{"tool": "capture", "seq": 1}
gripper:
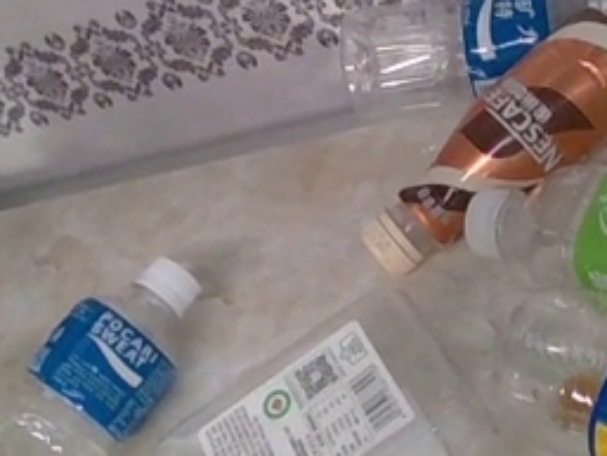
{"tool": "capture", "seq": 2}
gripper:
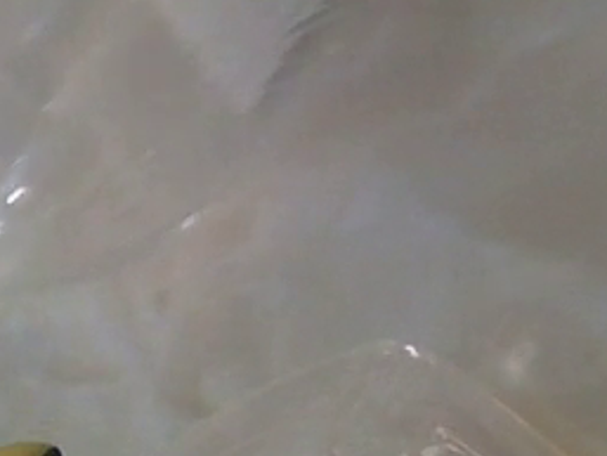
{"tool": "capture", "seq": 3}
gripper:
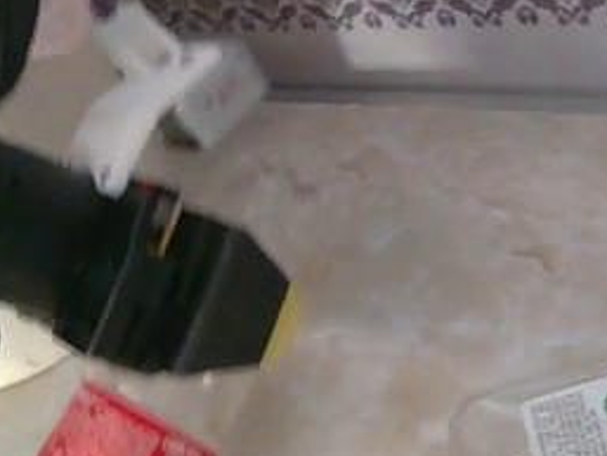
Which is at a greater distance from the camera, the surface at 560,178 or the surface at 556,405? That's the surface at 560,178.
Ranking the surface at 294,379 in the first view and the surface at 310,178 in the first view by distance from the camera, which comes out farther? The surface at 310,178 in the first view is the more distant one.
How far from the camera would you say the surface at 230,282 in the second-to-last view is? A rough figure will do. Estimated at 161 millimeters.
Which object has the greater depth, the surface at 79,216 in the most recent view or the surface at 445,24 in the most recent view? The surface at 445,24 in the most recent view, by depth.
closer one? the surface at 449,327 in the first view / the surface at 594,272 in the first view Going with the surface at 594,272 in the first view.
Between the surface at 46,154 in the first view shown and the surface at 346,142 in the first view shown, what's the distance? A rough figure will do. approx 266 millimeters
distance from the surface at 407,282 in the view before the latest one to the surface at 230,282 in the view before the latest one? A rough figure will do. Roughly 37 millimeters.
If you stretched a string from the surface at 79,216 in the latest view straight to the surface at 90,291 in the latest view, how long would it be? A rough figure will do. Best guess: 27 millimeters.
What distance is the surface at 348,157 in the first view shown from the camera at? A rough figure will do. I'd estimate 563 millimeters.
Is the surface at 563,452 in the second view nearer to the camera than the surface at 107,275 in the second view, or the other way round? The surface at 563,452 in the second view sits closer.
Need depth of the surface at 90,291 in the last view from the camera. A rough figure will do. The surface at 90,291 in the last view sits about 334 millimeters away.
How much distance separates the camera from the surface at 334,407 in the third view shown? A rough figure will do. About 468 millimeters.
